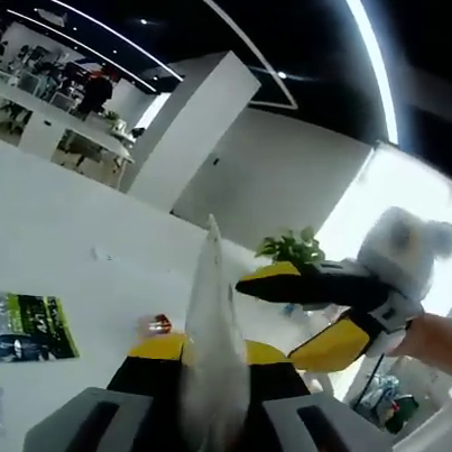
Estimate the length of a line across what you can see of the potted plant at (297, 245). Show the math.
True size ≈ 31.3 cm
Edges: (259, 245), (319, 245)
Size in pixels = 319 - 259 = 60 px
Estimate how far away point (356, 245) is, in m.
2.105
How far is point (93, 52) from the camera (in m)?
4.032
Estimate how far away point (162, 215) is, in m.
1.151
